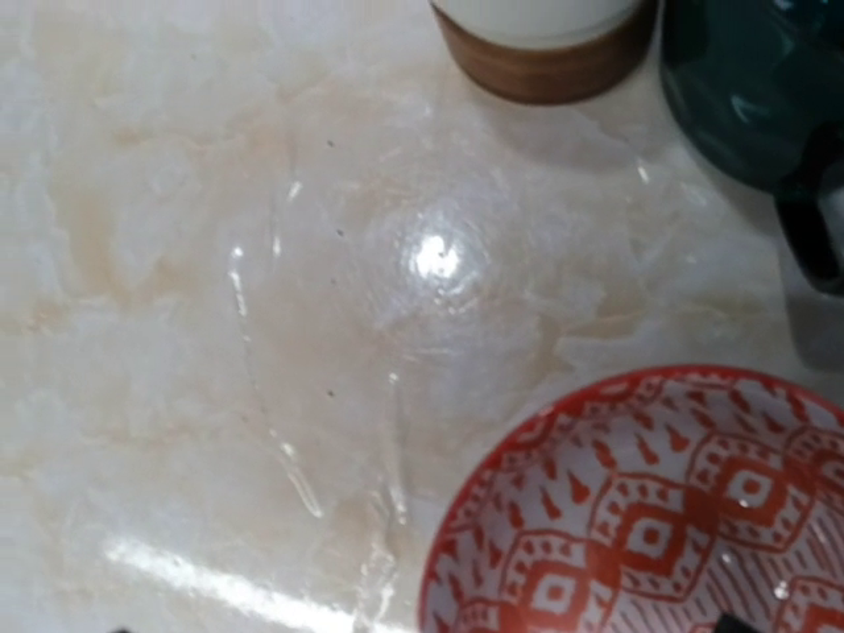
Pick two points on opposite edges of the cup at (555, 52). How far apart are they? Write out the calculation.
Actual size ≈ 5.9 cm
Edge pixels: (451, 52), (645, 52)
Apparent size = 645 − 451 = 194 px
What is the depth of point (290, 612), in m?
0.199
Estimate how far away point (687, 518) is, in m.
0.169
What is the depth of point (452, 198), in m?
0.206
